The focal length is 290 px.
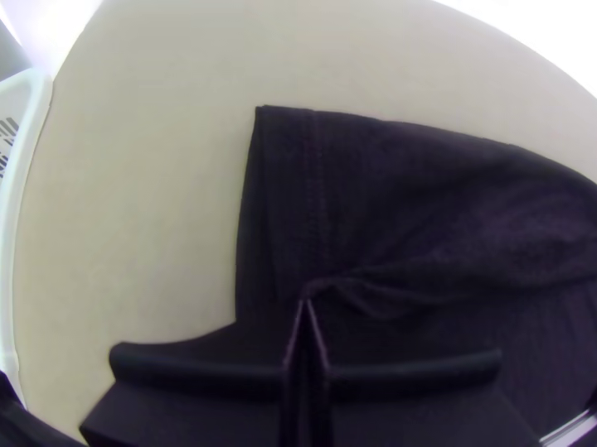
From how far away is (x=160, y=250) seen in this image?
13.6cm

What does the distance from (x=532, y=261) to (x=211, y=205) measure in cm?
20.2

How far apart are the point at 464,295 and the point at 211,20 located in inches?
10.14

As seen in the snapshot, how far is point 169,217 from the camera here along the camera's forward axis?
0.140 meters

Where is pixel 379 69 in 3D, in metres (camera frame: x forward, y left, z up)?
(0.173, -0.056, 0.108)

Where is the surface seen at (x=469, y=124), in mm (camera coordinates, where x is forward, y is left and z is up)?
(173, -124, 73)

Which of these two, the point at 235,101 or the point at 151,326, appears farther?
the point at 235,101

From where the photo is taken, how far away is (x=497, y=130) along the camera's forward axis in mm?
176

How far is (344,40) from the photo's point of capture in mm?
177

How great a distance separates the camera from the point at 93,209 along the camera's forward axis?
13.6 cm

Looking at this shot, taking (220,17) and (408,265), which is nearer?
(408,265)

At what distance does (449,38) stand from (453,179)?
161 millimetres

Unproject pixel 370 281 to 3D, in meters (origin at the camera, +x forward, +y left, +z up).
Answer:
(0.134, -0.035, -0.028)

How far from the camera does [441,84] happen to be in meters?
0.178

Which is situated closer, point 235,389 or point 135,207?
point 235,389

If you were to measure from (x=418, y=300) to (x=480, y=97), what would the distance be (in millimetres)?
172

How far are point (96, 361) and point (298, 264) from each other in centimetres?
13.0

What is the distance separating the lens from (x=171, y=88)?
0.156 m

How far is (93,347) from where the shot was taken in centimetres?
12.0

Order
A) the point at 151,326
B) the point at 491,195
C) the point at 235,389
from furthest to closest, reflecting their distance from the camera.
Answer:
the point at 491,195 > the point at 151,326 > the point at 235,389

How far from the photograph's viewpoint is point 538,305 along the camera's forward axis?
144 mm

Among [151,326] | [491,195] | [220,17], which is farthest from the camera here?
[220,17]

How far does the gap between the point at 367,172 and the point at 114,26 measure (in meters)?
0.249
